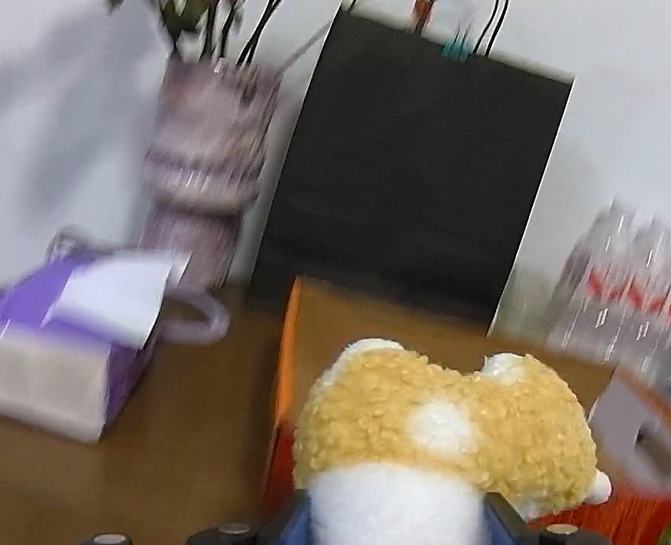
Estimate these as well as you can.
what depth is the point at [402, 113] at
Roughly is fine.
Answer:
56 centimeters.
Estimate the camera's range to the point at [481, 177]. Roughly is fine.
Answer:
56 centimeters.
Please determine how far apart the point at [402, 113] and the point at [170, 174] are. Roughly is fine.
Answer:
24 centimeters.
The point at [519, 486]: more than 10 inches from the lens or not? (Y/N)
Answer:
N.
